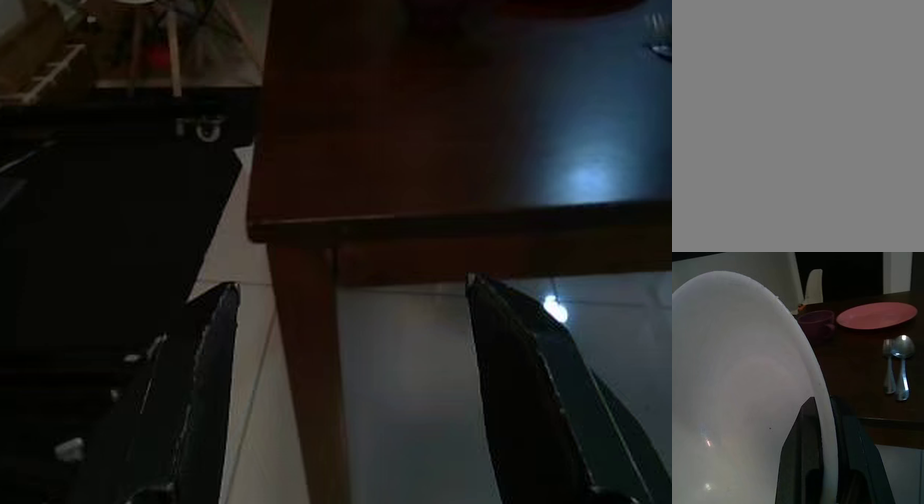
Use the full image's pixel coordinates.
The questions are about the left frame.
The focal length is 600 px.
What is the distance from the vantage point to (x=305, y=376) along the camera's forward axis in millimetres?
440

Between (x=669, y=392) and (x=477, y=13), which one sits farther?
(x=669, y=392)

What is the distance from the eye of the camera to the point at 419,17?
523 millimetres

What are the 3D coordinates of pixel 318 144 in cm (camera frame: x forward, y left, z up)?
(39.8, 1.2, 7.1)

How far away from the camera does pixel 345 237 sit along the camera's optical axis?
34.7 centimetres

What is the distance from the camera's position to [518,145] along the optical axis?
38.7 cm

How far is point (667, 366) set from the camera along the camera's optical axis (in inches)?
42.14

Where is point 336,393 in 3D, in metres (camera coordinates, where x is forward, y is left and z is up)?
(0.453, 0.000, -0.104)

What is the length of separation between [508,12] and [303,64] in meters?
0.20

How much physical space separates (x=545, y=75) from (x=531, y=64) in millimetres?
21

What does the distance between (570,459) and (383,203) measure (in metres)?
0.28

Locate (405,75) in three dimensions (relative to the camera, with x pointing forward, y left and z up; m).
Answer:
(0.465, -0.053, 0.135)

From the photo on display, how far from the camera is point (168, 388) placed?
0.08m

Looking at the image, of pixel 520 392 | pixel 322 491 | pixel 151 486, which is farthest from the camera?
pixel 322 491

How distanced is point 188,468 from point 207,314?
0.03 m

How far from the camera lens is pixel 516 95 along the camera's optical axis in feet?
1.43

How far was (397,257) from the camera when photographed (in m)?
0.36

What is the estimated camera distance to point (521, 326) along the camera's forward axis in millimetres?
92

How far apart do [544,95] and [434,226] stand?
0.16 metres

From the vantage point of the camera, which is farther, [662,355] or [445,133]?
[662,355]

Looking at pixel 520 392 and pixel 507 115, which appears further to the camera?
pixel 507 115

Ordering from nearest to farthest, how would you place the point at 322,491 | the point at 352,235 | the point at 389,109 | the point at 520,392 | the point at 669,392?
the point at 520,392 < the point at 352,235 < the point at 389,109 < the point at 322,491 < the point at 669,392

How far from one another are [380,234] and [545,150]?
0.12 metres
